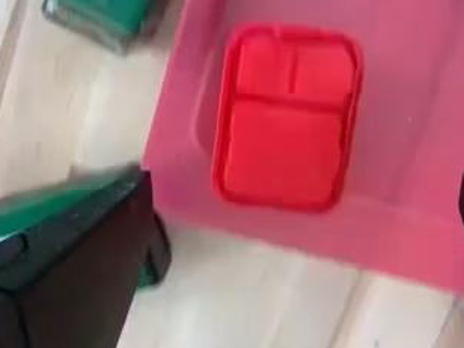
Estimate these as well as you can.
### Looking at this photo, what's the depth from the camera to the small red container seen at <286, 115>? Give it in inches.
6.6

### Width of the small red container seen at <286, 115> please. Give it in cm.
4.7

